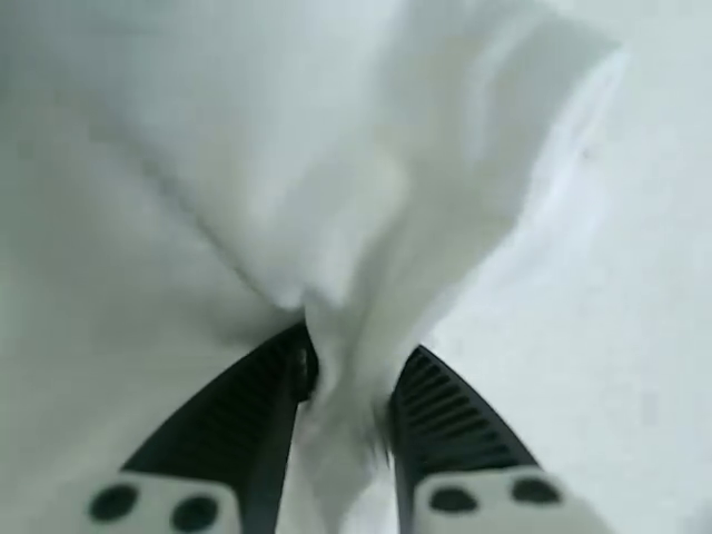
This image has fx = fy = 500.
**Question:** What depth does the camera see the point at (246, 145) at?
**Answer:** The depth is 10.9 cm.

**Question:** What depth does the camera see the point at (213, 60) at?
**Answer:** The depth is 10.2 cm.

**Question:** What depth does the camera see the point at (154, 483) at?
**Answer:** The depth is 7.6 cm.

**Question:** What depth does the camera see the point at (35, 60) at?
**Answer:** The depth is 10.1 cm.

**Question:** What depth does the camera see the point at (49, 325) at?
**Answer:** The depth is 13.1 cm.

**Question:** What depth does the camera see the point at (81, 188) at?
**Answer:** The depth is 11.4 cm.

